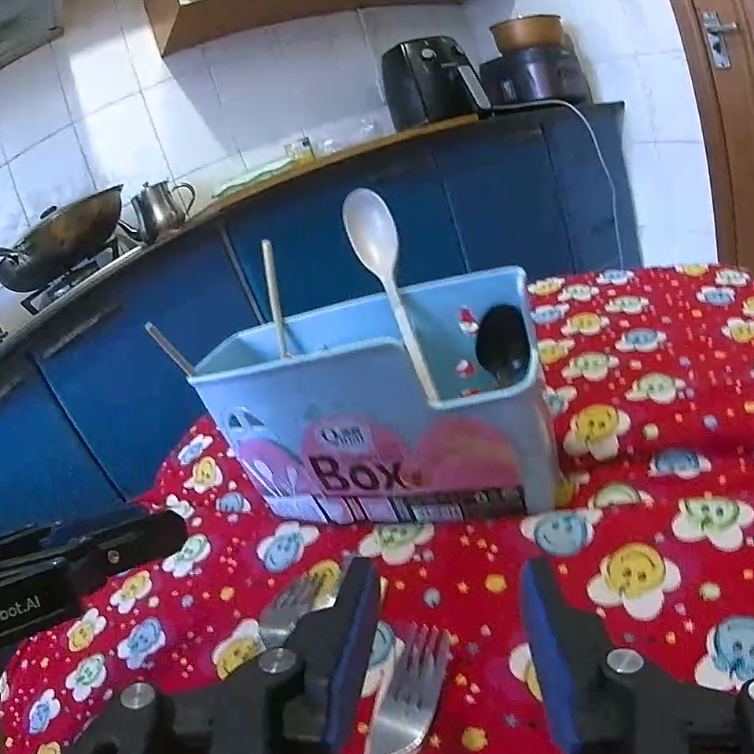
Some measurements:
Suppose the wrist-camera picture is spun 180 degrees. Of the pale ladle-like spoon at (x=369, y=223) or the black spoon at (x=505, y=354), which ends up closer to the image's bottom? the pale ladle-like spoon
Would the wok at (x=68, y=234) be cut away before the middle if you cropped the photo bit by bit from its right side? no
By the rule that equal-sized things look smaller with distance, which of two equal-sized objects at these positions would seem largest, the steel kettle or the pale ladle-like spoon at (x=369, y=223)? the pale ladle-like spoon
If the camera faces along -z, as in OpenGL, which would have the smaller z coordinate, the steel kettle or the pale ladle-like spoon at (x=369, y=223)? the steel kettle
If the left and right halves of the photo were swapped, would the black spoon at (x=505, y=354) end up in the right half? no
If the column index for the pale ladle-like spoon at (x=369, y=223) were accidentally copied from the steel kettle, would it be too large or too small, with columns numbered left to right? too small
